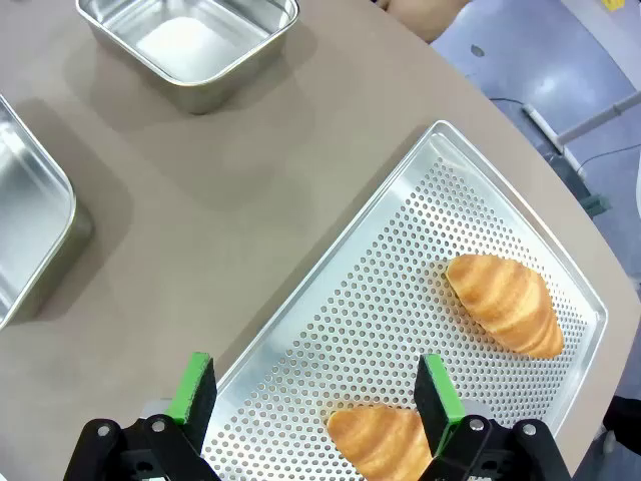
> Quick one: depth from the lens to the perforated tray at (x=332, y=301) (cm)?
Somewhere near 26.8 cm.
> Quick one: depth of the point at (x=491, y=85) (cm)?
Somewhere near 149.7 cm.
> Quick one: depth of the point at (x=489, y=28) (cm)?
Somewhere near 157.7 cm.
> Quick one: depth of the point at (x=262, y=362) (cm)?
Somewhere near 25.1 cm.
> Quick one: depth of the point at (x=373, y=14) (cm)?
Somewhere near 32.3 cm.
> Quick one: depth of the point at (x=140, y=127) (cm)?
Somewhere near 25.7 cm.
